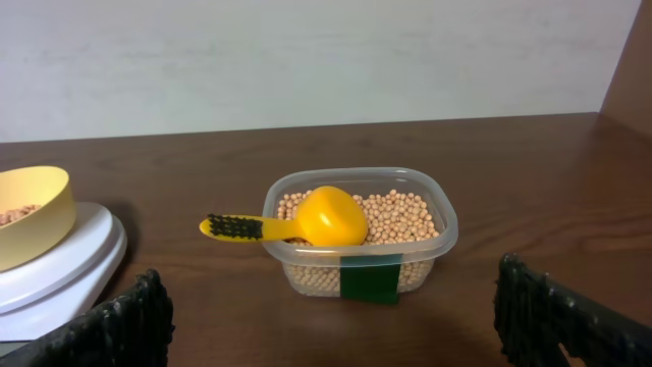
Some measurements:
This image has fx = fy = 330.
how much left or right till im lined up with the white scale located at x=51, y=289
=> Measured left/right from the fingertips, the white scale sits 8.8 inches left.
how much left or right till im lined up with the yellow scoop
=> Measured left/right from the fingertips, the yellow scoop sits 0.2 inches right.
how much left or right till im lined up with the pale-yellow bowl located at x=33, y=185
=> Measured left/right from the fingertips, the pale-yellow bowl sits 11.9 inches left.
how much further forward from the gripper tips to the yellow scoop
=> The forward offset of the yellow scoop from the gripper's fingertips along the tool axis is 6.2 inches.
Does the TCP fall short of the white scale after 3.3 inches along its heading? (Y/N)
=> Y
If we only count the gripper's forward direction, how far is the pale-yellow bowl from the fingertips?
=> The pale-yellow bowl lies ahead of the gripper tips, along the gripper axis, by 9.2 inches.
